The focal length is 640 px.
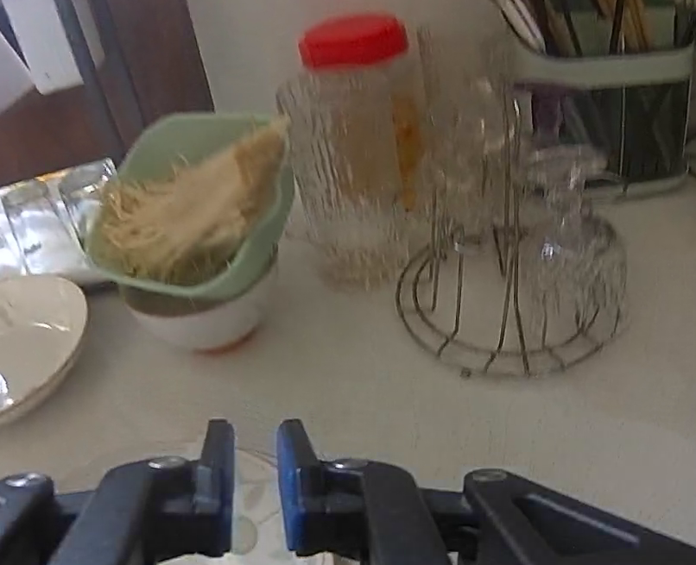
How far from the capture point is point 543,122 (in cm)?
45.2

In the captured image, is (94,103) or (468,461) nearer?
(468,461)

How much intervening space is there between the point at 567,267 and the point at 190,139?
10.86 inches

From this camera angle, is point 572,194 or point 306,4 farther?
point 306,4

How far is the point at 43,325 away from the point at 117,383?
0.12m

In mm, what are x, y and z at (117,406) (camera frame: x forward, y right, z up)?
(427, -163, -90)

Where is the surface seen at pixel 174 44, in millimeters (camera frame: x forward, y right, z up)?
(499, -143, 203)

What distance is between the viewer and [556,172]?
0.36 meters

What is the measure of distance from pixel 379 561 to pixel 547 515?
0.091 ft

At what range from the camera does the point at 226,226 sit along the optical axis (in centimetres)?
37.1

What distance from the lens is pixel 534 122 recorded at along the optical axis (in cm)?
45.6

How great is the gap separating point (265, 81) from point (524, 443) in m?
0.40

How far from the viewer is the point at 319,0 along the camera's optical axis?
1.750ft

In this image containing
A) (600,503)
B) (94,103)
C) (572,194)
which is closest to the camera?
(600,503)

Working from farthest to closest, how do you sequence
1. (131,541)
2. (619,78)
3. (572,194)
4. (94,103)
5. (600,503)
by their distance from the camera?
(619,78) → (94,103) → (572,194) → (600,503) → (131,541)

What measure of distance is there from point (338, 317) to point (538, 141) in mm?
195

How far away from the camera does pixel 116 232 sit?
424 millimetres

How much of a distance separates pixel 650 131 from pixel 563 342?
22.6 centimetres

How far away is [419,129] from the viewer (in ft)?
1.47

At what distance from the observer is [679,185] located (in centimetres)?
54.5

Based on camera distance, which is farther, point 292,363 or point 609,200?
point 609,200

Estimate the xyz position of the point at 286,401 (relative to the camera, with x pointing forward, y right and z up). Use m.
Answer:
(0.415, -0.040, -0.079)

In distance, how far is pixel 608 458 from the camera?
343 millimetres
